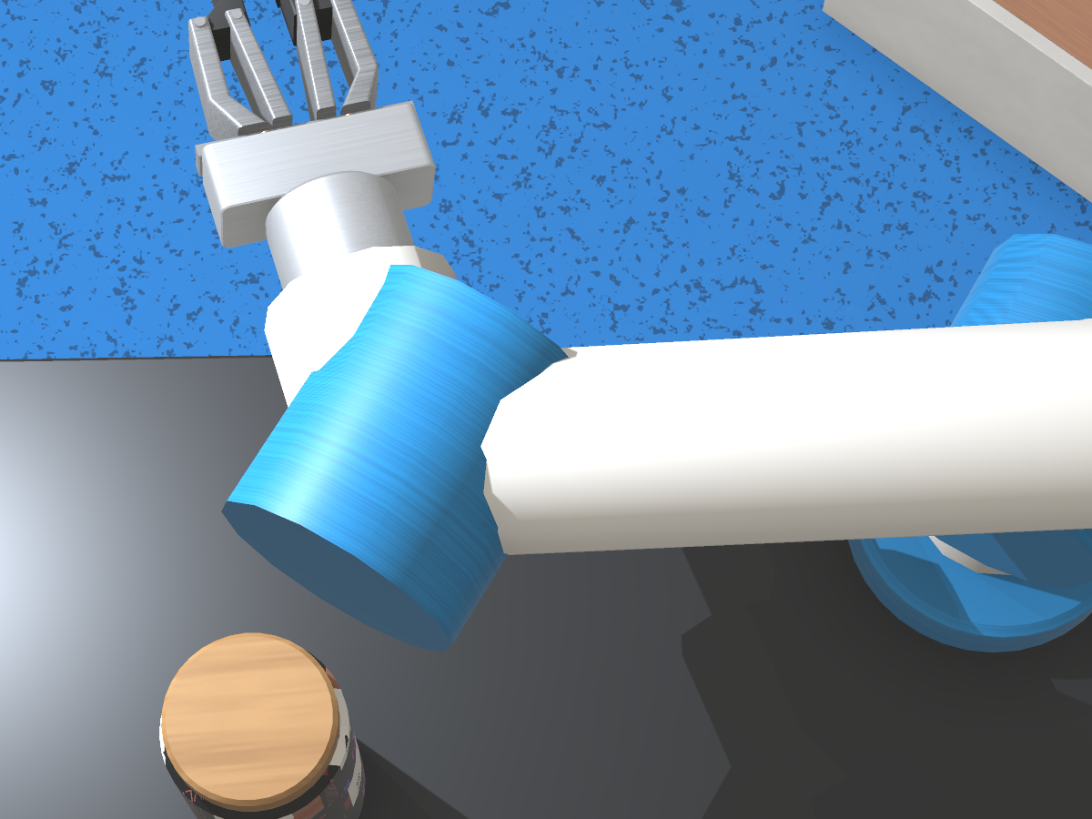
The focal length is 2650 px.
Is the jar at pixel (x=260, y=733) or is the point at (x=136, y=13) the farther one from the camera? point at (x=136, y=13)
How far into the scene is the point at (x=709, y=420), counting from the camera (cm)? Digits only. 93.6
I need the actual distance from the jar at pixel (x=260, y=733) to the point at (x=237, y=640), not the on-screen one. Measure in cm. Digits only. 3.9
What depth would a depth sensor at the camera report for the point at (x=1005, y=28) (cm)? Digits only. 196.2
Is the point at (x=108, y=55) out past 300 centimeters from the camera? Return a boolean. false
What's the depth to the point at (x=690, y=651) (cm)? Digits only. 119.3
what depth is the point at (x=237, y=640) at
Measure in cm. Digits only. 104.8
Does the point at (x=894, y=577) lie beyond 79 centimeters of the camera? Return a boolean. true
